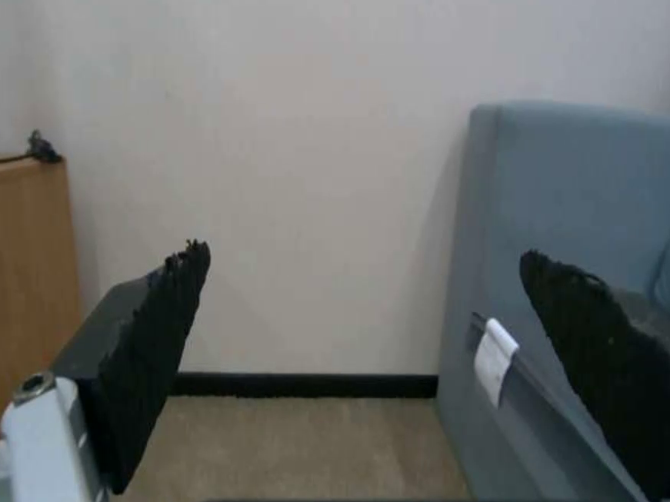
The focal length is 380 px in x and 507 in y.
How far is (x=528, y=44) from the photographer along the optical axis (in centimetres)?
84.5

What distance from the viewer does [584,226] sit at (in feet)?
2.454

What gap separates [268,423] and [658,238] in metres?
0.878

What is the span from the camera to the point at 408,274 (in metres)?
0.927

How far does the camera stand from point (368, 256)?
90.7cm

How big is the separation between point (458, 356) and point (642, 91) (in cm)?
64.7

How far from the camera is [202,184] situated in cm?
83.3

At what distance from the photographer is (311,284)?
2.972 feet

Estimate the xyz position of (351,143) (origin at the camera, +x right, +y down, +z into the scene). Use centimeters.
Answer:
(3.9, -18.2, 85.1)

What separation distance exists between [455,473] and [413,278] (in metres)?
0.342

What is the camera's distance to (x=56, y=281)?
2.251 feet

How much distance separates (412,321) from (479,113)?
15.85 inches

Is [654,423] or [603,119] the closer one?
[654,423]

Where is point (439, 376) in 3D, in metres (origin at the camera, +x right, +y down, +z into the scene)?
(0.268, 0.241, 0.956)

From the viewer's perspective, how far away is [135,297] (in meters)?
0.089

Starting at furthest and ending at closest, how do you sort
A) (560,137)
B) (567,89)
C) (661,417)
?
(567,89) → (560,137) → (661,417)

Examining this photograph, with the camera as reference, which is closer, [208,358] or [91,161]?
[91,161]

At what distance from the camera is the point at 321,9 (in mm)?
793

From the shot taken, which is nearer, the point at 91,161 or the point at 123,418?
the point at 123,418

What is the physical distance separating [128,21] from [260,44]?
0.264 m

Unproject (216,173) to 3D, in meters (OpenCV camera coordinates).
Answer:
(-0.262, -0.129, 0.832)

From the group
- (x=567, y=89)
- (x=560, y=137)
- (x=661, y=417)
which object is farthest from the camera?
(x=567, y=89)

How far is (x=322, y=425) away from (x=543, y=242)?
56.7 centimetres
